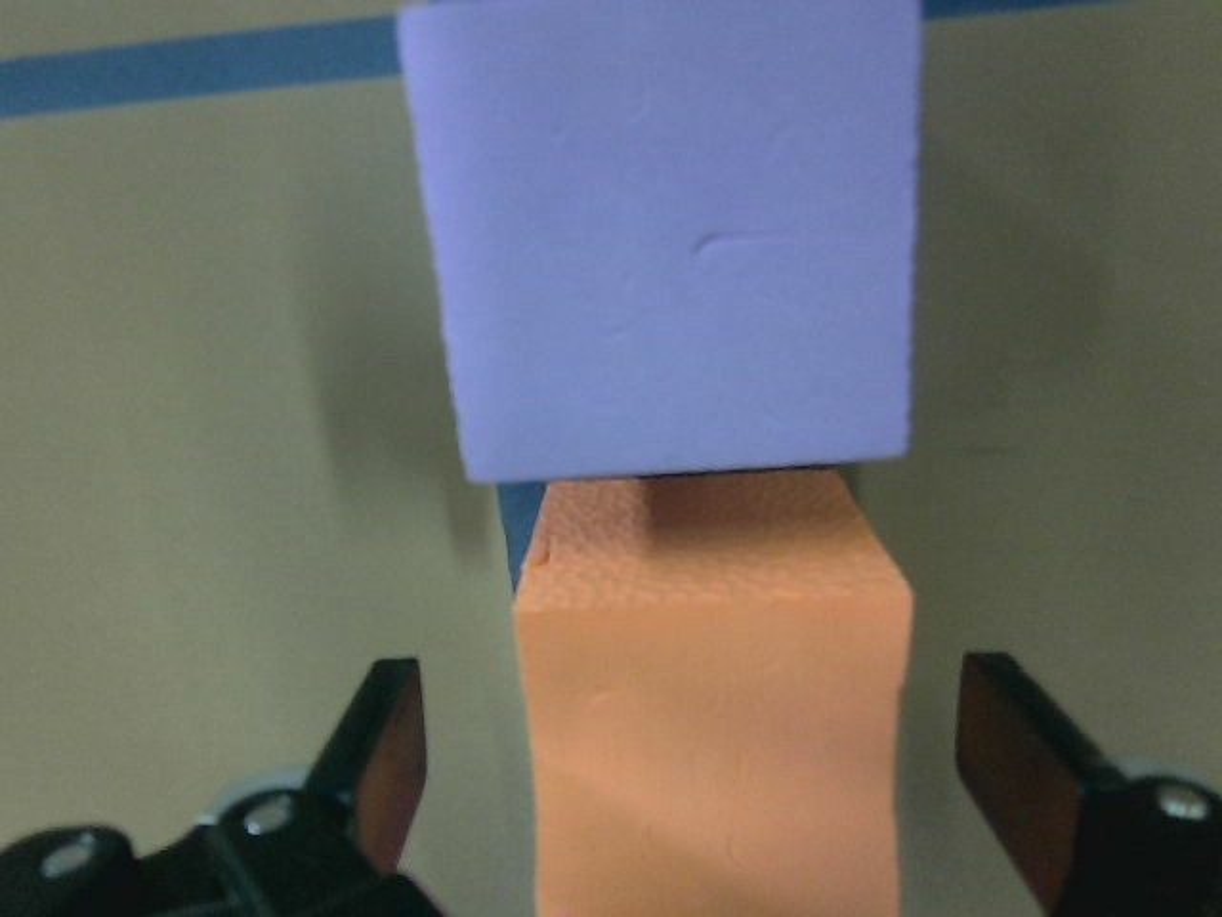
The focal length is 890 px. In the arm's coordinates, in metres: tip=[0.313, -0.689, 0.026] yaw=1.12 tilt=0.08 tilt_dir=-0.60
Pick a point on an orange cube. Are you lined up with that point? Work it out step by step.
Orange cube: at (716, 726)
Spot straight below the gripper: (691, 672)
Error right in the image: about 0.003 m
Error up in the image: about 0.008 m, ignoring height (the point only appears below the landing spot because of the viewpoint)
Image right, in the arm's axes = (cos(yaw), sin(yaw)) = (cos(1.12), sin(1.12)) = (0.436, 0.900)
Image up, in the arm's axes = (-sin(yaw), cos(yaw)) = (-0.900, 0.436)
Move = error right * image right + error up * image up = 0.003 * (0.436, 0.900) + 0.008 * (-0.900, 0.436) = (-0.006, 0.006) m
Goal = tip + move = (0.313, -0.689) + (-0.006, 0.006) = (0.307, -0.683) m
Length of the move = sqrt((-0.006)^2 + 0.006^2) = 0.008 m
Lined up (within 0.02 m)? 0.008 < 0.02, so yes
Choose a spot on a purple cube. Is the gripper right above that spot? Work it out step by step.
Purple cube: at (669, 230)
Spot straight below the gripper: (691, 672)
Error right in the image: about -0.004 m
Error up in the image: about 0.077 m
Image right, in the arm's axes = (cos(yaw), sin(yaw)) = (cos(1.12), sin(1.12)) = (0.436, 0.900)
Image up, in the arm's axes = (-sin(yaw), cos(yaw)) = (-0.900, 0.436)
Move = error right * image right + error up * image up = -0.004 * (0.436, 0.900) + 0.077 * (-0.900, 0.436) = (-0.071, 0.030) m
Goal = tip + move = (0.313, -0.689) + (-0.071, 0.030) = (0.242, -0.659) m
Length of the move = sqrt((-0.071)^2 + 0.030^2) = 0.077 m
Lined up (within 0.02 m)? 0.077 >= 0.02, so no
